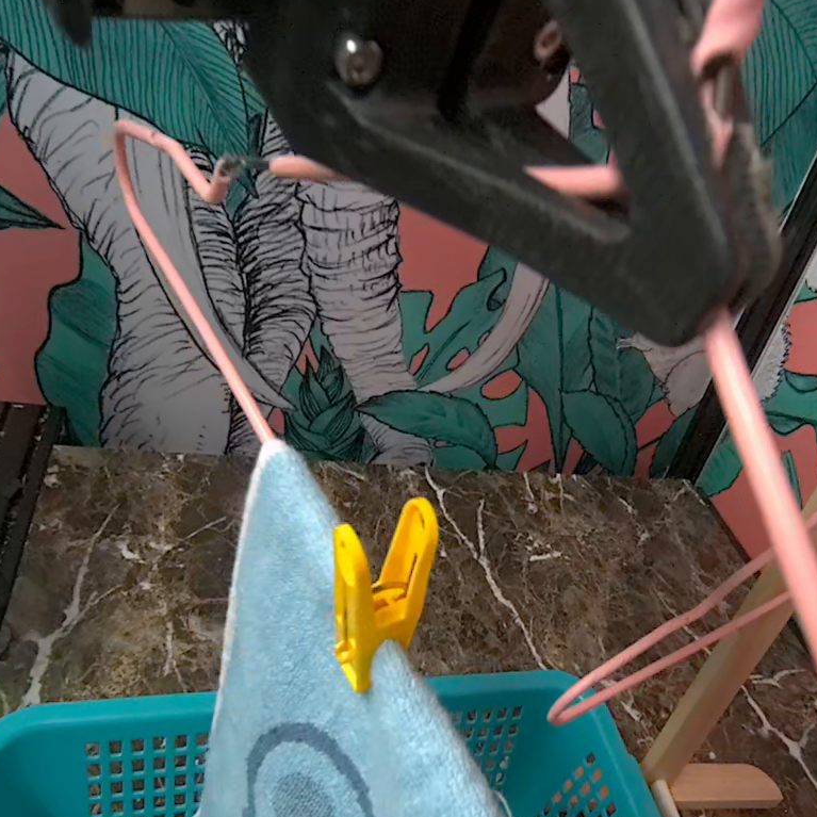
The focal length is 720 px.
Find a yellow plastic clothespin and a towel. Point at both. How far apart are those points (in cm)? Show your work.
Yellow plastic clothespin: pixel (374, 610), depth ≈ 17.5 cm
Towel: pixel (345, 797), depth ≈ 19.7 cm
Difference in the image plane ≈ 5.3 cm
Depth difference = 19.7 - 17.5 = 2.2 cm
Straight-line distance = sqrt(difference in the image plane^2 + depth difference^2) = sqrt(5.3^2 + 2.2^2) = 5.7 cm
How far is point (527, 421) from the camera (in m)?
0.85
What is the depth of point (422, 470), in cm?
77.5
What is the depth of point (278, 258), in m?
0.66
